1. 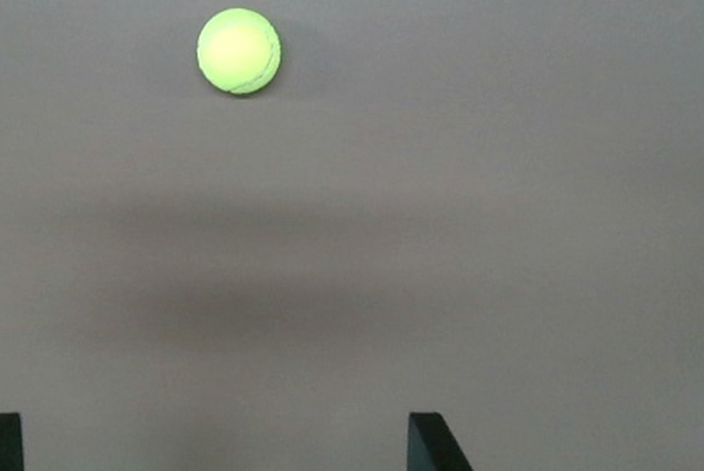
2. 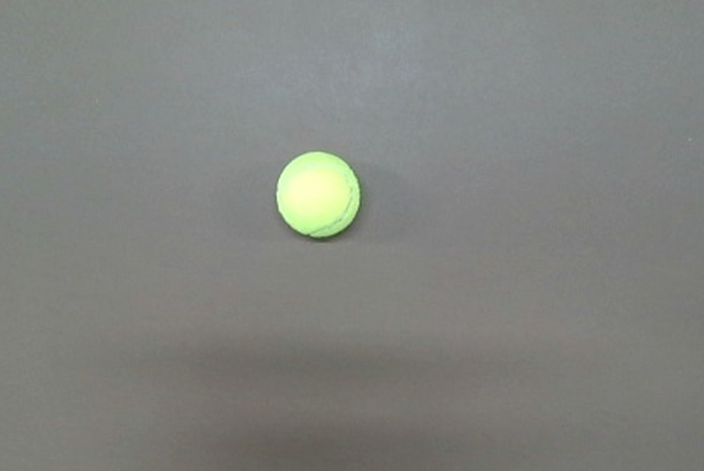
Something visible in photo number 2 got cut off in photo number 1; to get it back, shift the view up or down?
Up

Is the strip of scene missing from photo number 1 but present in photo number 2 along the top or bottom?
Top

